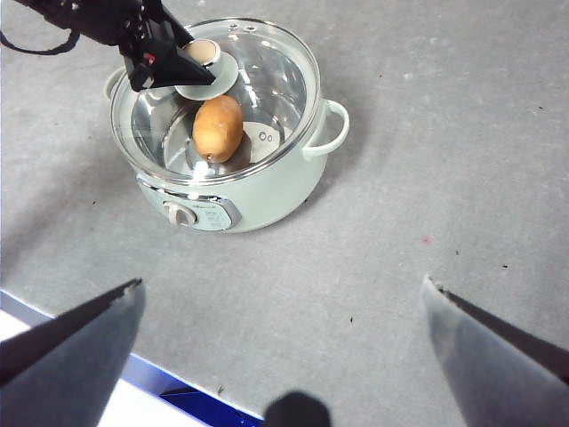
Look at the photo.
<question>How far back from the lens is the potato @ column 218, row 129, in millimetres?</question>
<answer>~465 millimetres.</answer>
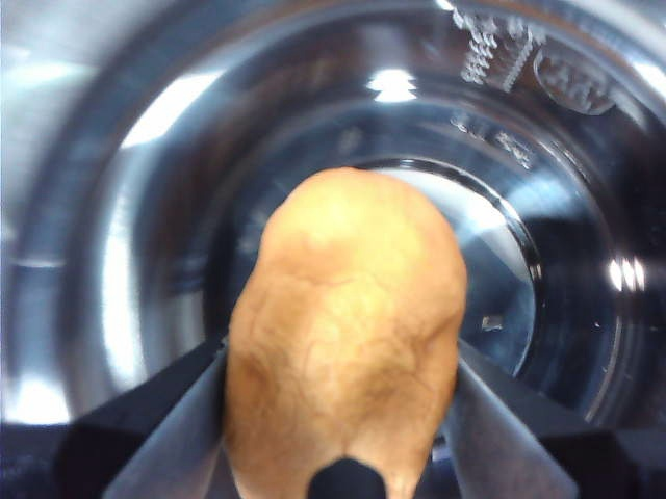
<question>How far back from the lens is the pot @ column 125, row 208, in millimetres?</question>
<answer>~154 millimetres.</answer>
